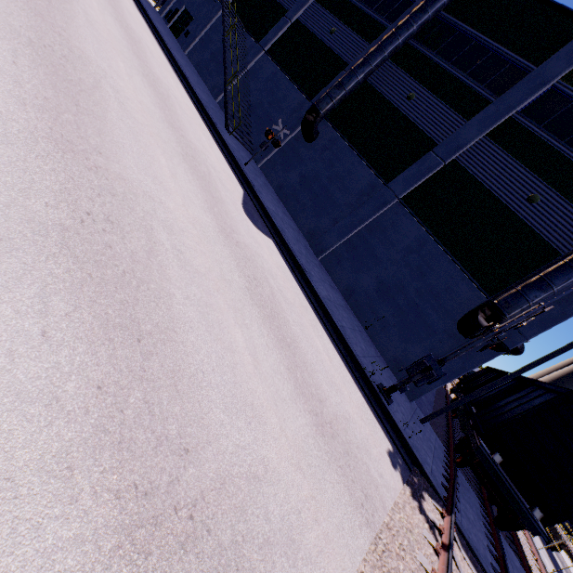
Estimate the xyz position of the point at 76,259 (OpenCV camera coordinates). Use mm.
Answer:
(-2378, -306, 3357)

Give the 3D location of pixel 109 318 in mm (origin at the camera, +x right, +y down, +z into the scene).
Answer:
(-1934, 343, 3240)

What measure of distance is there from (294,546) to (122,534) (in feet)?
6.94

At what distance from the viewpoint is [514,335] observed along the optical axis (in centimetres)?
1134

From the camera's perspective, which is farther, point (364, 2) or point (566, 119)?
point (364, 2)

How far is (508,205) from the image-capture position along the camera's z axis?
40.8 feet

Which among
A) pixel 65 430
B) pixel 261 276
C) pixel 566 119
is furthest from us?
pixel 566 119

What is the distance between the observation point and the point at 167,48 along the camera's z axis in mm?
19106

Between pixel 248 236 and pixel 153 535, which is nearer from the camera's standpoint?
pixel 153 535

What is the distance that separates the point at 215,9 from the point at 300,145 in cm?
1768

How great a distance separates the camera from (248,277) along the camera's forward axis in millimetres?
7175

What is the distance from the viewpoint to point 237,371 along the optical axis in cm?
453

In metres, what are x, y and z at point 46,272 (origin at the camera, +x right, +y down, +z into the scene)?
(-2.40, -0.14, 2.96)

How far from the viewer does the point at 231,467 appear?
3.37 m

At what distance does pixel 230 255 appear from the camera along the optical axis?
7093 mm

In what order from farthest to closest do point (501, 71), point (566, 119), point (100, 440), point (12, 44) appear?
point (501, 71), point (566, 119), point (12, 44), point (100, 440)

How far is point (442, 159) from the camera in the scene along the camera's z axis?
45.4ft

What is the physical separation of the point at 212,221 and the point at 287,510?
609 cm

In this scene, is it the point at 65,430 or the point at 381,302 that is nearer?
the point at 65,430

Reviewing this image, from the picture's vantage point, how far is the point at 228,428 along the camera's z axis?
12.1ft

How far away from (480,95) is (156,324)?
17478 millimetres

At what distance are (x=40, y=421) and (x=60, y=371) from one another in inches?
17.1

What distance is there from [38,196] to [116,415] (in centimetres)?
272
